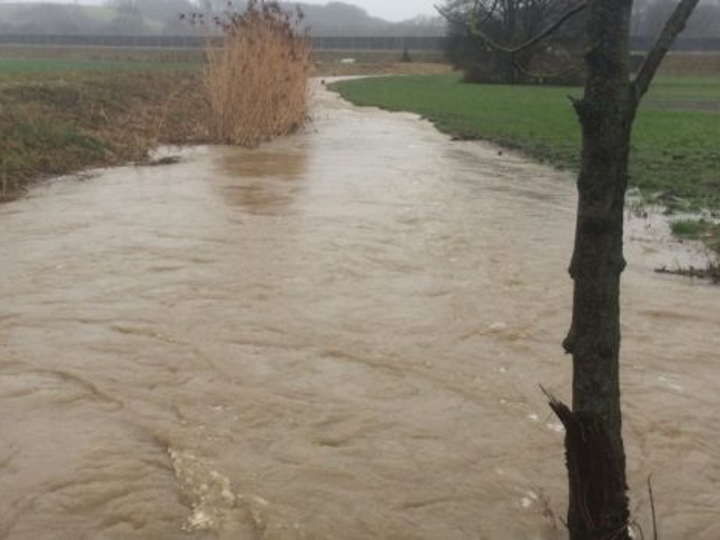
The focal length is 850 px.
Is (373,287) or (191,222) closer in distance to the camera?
(373,287)

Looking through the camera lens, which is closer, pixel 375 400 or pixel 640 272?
pixel 375 400

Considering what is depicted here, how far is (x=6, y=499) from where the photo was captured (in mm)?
3325

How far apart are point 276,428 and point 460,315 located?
81.7 inches

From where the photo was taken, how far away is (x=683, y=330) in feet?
17.9

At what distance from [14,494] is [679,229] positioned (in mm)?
6816

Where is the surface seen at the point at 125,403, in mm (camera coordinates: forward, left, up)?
(4246, 1179, -671)

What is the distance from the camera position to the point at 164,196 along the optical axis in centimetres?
1012

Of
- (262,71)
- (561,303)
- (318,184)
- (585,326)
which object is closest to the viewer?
(585,326)

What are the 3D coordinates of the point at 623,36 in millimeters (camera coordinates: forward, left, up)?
(2278, -705, 625)

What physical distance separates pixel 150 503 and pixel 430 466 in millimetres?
1200

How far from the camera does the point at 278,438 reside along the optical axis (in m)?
3.91

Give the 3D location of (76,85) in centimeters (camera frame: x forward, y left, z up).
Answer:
(1773, 597, 387)

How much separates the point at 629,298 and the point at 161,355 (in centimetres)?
331

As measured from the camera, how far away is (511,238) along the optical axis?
26.3ft

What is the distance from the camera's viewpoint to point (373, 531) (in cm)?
320

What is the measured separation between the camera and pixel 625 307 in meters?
5.85

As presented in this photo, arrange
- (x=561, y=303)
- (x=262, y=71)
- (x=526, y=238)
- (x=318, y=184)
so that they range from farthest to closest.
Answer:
(x=262, y=71) > (x=318, y=184) > (x=526, y=238) > (x=561, y=303)

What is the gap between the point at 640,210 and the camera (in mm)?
9309

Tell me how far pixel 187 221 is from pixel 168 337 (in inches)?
143

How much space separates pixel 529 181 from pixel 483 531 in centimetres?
887

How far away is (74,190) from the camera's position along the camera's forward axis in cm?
1063
